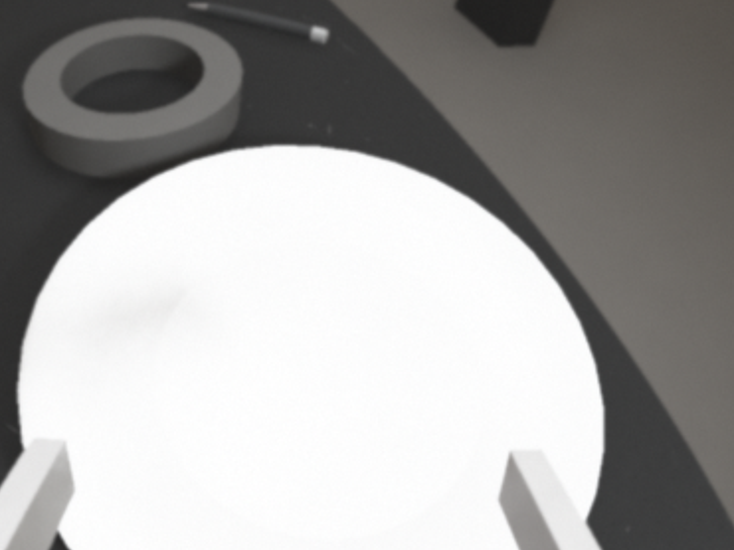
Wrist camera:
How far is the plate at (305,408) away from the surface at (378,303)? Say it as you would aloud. fifty-nine millimetres
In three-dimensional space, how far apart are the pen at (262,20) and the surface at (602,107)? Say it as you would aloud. one thousand six hundred thirty-four millimetres
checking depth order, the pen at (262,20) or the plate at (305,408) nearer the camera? the plate
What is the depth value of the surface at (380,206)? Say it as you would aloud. two hundred seventy-nine millimetres
